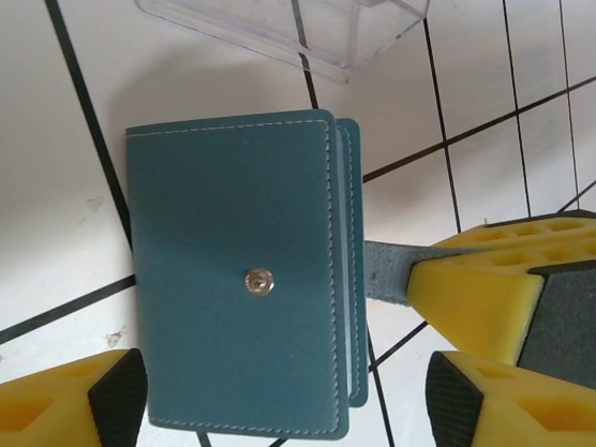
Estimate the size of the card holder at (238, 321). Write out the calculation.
Physical size ≈ 10.6 cm
Edge pixels: (241, 116), (253, 435)
Apparent size = √((253 - 241)² + (435 - 116)²) = 319 px
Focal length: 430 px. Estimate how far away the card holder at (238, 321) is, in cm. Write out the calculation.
Distance from the camera = focal length · physical size / apparent size = 430 · 10.6 / 319 = 14.3 cm
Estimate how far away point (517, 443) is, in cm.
5.9
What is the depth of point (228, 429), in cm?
14.4
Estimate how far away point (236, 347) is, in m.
0.141
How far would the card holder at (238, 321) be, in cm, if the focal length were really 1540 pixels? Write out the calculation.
Distance from the camera = focal length · physical size / apparent size = 1540 · 10.6 / 319 = 51.2 cm
